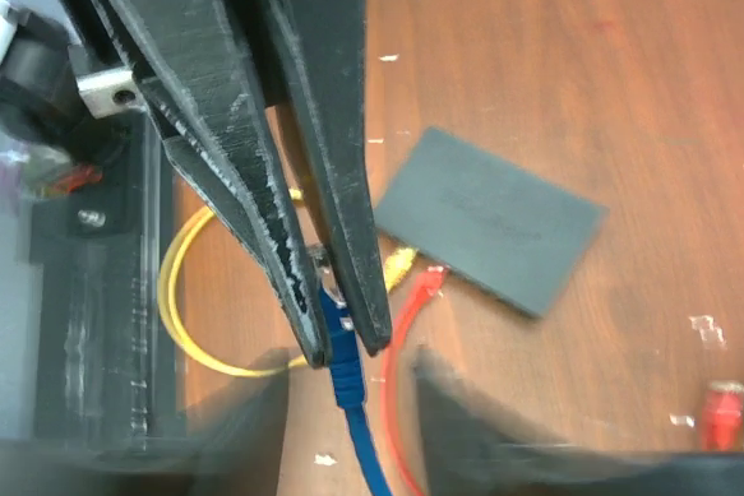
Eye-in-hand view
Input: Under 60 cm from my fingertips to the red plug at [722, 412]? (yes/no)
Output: yes
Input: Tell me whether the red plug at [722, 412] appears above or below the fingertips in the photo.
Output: below
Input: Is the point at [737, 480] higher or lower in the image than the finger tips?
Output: lower
